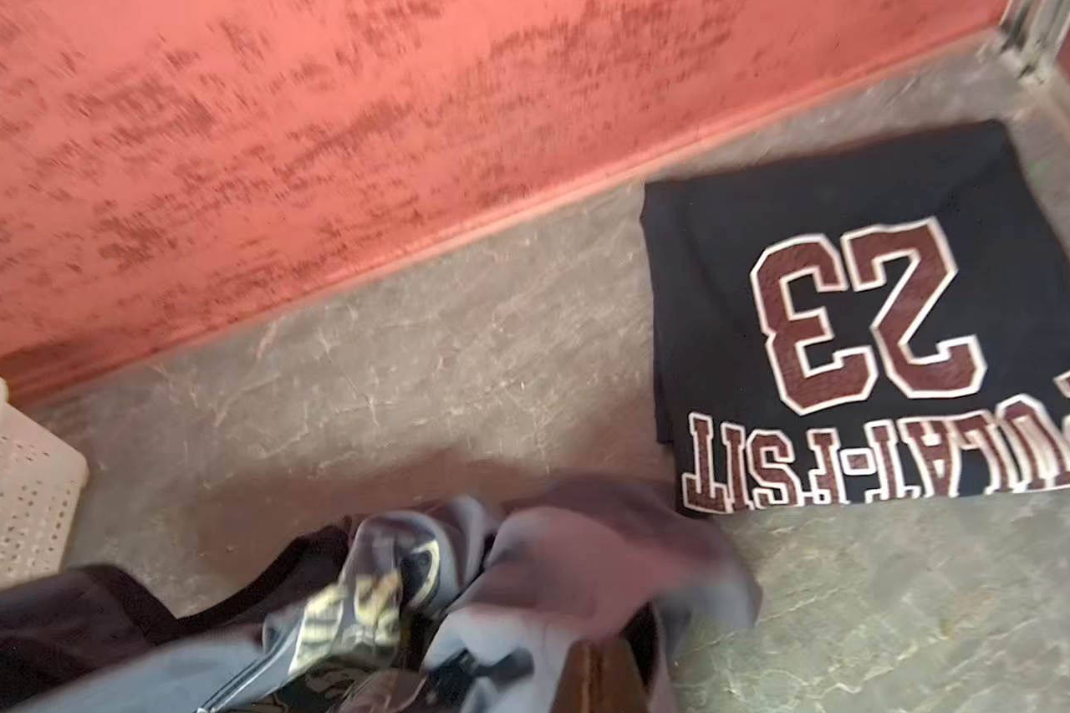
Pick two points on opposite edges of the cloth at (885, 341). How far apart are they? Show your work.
Physical size ≈ 22.2 cm
Edges: (854, 149), (911, 498)
Size in the image = √((911 - 854)² + (498 - 149)²) = 354 px
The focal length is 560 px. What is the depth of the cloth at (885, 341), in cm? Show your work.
Distance = focal length × physical size / size in the image = 560 × 22.2 / 354 = 35.1 cm
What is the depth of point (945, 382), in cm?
33.3
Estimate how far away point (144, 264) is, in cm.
51.1
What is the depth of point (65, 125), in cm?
39.3
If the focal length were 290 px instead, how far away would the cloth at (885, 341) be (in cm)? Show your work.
Distance = focal length × physical size / size in the image = 290 × 22.2 / 354 = 18.2 cm
